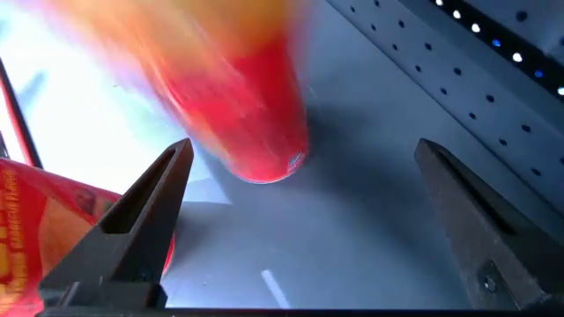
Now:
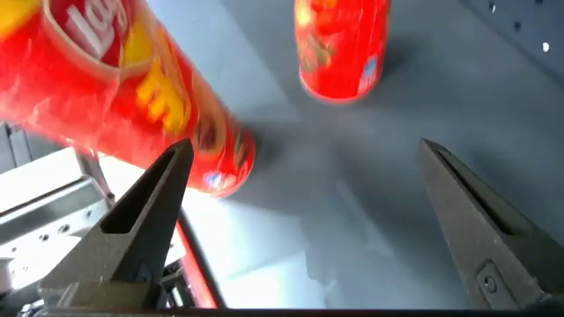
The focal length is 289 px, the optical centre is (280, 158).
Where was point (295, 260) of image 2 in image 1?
out of view
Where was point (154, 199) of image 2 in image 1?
on the gripper
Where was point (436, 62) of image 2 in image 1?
[369, 131]
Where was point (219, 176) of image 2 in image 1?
hidden
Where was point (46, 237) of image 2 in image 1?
out of view
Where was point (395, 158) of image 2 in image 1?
[326, 243]
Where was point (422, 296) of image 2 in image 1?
out of view
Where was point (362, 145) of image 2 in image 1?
[291, 229]
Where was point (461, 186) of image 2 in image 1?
on the gripper
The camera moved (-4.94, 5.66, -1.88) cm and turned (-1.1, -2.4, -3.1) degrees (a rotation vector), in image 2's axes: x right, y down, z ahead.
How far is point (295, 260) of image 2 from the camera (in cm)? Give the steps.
In image 1: out of view, so can't triangulate
Depth ~ 20.4 cm
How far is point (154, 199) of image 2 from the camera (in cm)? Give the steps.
In image 1: it moves with the camera, so can't triangulate
Depth ~ 8.7 cm
